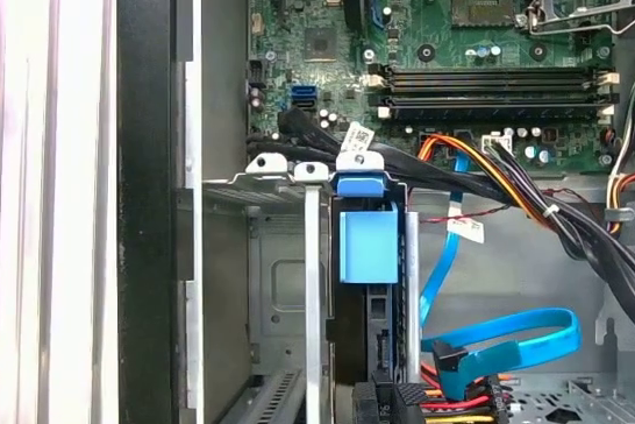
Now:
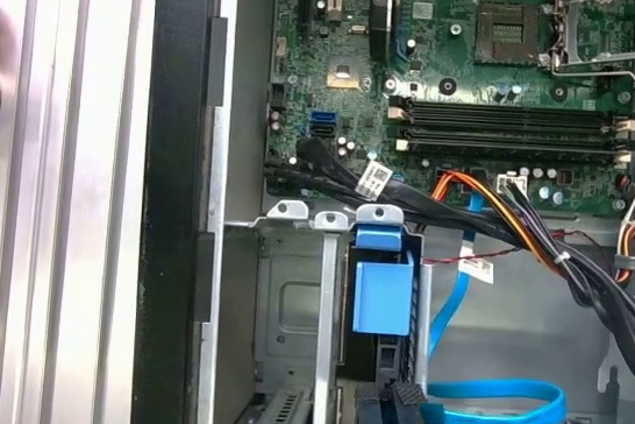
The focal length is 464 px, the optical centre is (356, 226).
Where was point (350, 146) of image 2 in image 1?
[332, 117]
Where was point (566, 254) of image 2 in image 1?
[555, 207]
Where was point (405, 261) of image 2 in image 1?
[389, 208]
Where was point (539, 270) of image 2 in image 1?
[529, 229]
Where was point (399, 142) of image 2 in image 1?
[381, 110]
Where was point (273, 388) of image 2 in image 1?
[271, 368]
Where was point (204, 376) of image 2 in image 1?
[191, 336]
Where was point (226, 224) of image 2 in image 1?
[204, 181]
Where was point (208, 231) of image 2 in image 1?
[186, 187]
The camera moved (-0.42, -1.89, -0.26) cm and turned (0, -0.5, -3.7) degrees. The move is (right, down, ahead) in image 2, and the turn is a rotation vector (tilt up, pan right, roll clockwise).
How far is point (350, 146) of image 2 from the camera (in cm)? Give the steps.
In image 1: (332, 117)
Lens distortion: small
With the camera's turn undone = (332, 117) rotated by (0, 0.5, 3.7) degrees = (343, 116)
Parallax in y = 116 − 146 = -30 px
Pixels from centre = 116 − 226 = -110 px
Depth = (focal length × move down − pixels from centre × move ahead) / parallax = (464 × (-1.89) − (-110) × (-0.26)) / (-30) = (-876.96 − 28.6) / (-30) = -905.56 / (-30) = 30.2 cm
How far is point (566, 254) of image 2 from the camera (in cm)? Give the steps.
In image 1: (555, 207)
Lens distortion: small
With the camera's turn undone = (555, 207) rotated by (0, 0.5, 3.7) degrees = (561, 220)
Parallax in y = 220 − 254 = -34 px
Pixels from centre = 220 − 226 = -6 px
Depth = (focal length × move down − pixels from centre × move ahead) / parallax = (464 × (-1.89) − (-6) × (-0.26)) / (-34) = (-876.96 − 1.56) / (-34) = -878.52 / (-34) = 25.8 cm
